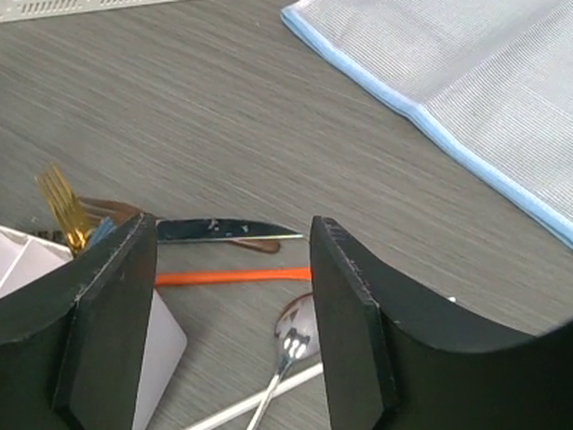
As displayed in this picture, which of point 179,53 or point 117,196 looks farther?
point 179,53

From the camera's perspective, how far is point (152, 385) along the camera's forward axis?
0.360 m

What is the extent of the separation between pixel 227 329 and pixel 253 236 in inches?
2.69

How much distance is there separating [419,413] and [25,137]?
1.563ft

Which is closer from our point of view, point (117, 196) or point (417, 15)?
point (117, 196)

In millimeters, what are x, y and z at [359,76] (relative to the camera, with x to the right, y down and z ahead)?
(62, -119, 476)

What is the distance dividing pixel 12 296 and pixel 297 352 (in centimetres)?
31.6

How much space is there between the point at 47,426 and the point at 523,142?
0.446 metres

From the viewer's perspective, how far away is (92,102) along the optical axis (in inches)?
18.88

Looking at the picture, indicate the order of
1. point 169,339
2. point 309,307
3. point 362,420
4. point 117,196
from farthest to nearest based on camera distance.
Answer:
point 117,196 → point 309,307 → point 169,339 → point 362,420

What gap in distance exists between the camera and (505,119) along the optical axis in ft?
1.508

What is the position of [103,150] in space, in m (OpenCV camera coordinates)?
(-0.154, -0.054, 0.459)

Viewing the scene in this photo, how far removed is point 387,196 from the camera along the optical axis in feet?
1.437

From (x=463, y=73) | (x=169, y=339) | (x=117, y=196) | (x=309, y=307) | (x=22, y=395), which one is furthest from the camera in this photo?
(x=463, y=73)

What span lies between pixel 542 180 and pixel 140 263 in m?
0.384

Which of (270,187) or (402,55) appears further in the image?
(402,55)

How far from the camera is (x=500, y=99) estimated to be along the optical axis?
0.467 metres

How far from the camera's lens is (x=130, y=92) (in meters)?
0.483

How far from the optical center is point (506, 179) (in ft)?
1.432

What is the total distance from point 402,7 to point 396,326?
1.595 feet

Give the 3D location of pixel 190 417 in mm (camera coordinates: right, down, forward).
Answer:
(-64, 133, 377)

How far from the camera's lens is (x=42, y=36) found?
0.512 meters

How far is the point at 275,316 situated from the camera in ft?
1.321
